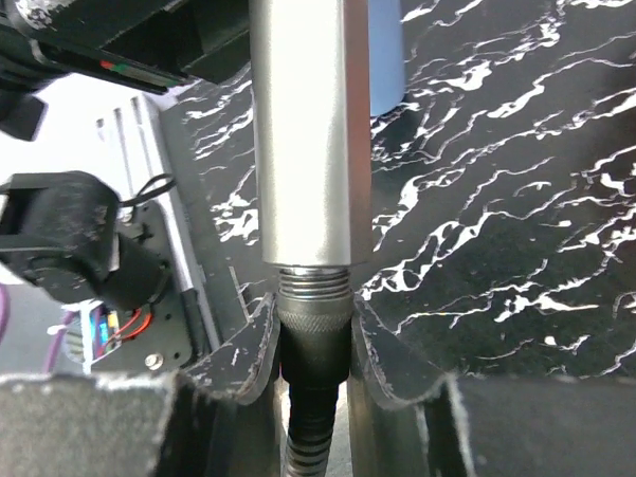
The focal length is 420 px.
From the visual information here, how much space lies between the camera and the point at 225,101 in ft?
1.676

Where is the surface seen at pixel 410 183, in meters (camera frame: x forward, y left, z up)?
(0.367, -0.082, 0.049)

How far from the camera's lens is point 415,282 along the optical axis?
0.324 m

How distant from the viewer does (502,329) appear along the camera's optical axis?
0.940 feet

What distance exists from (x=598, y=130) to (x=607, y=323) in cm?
16.0

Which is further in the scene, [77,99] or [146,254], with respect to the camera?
[77,99]

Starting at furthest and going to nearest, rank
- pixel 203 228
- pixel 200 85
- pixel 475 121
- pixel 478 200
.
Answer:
pixel 200 85, pixel 203 228, pixel 475 121, pixel 478 200

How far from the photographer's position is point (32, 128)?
21.1cm

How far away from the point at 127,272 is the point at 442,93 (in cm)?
33.3

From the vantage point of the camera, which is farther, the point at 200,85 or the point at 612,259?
the point at 200,85

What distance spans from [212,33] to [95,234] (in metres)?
0.215

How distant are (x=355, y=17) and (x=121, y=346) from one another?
0.377 m

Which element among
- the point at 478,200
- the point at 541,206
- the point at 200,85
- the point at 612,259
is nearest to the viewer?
the point at 612,259

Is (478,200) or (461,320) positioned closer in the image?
(461,320)

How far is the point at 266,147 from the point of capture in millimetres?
106

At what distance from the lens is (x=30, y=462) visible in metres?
0.030

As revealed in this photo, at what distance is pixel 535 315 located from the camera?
0.283 metres

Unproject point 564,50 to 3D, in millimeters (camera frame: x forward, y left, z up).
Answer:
(375, -226, 172)

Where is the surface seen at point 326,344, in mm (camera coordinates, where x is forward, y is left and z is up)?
(106, -2, -27)

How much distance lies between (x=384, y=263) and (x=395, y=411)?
1.002 feet

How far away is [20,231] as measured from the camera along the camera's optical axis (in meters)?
0.288

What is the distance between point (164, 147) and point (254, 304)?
10.56 inches

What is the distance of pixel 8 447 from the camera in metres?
0.031
